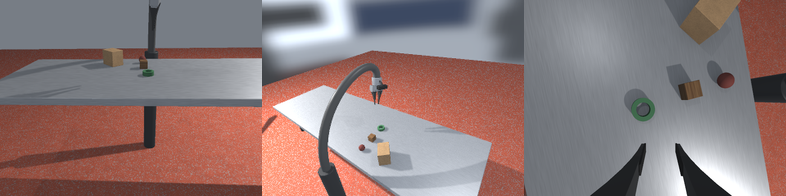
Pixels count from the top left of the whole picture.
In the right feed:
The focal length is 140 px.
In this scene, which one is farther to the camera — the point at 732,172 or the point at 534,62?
the point at 732,172

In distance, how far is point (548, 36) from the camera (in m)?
0.283

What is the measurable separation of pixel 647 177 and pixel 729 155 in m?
0.224

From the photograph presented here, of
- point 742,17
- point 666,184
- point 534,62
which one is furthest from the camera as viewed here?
point 742,17

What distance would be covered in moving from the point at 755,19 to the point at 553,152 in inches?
67.99

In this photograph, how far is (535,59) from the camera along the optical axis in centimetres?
27.9

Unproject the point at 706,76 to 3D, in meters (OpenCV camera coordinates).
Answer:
(0.135, -0.056, 0.354)

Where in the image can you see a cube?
(690, 90)

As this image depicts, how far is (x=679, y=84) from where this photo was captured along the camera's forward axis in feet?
1.072

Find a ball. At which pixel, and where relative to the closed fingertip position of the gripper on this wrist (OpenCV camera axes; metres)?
(725, 80), offset (0.164, -0.086, 0.204)

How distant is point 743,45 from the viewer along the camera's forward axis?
1.238 feet

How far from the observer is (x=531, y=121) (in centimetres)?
27.6

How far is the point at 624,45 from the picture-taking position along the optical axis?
314 mm

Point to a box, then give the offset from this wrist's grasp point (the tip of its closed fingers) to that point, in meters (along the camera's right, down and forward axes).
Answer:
(707, 18), offset (0.099, -0.202, 0.147)

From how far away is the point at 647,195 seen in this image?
32.2 centimetres

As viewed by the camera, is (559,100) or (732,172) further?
(732,172)

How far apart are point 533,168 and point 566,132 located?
3.68 inches

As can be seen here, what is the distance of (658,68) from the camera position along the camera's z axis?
0.329 meters

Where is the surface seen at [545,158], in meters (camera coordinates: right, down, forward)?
(-0.227, 0.126, 0.281)

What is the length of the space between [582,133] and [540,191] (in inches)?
5.56
